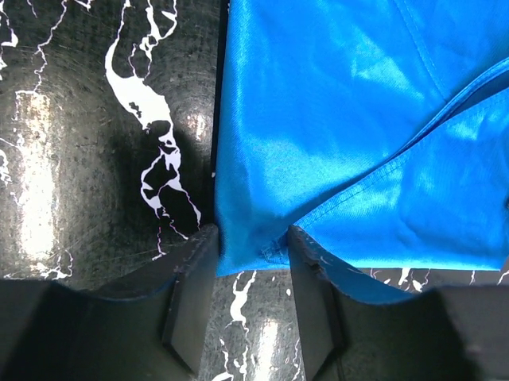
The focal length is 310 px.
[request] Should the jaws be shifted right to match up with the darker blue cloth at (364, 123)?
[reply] Yes.
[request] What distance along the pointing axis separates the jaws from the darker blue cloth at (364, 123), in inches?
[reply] The axial distance from the jaws to the darker blue cloth at (364, 123) is 2.0 in.
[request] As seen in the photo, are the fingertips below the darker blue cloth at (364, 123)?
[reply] Yes.
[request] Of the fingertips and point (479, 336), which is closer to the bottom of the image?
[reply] Point (479, 336) is closer to the bottom edge than the fingertips.
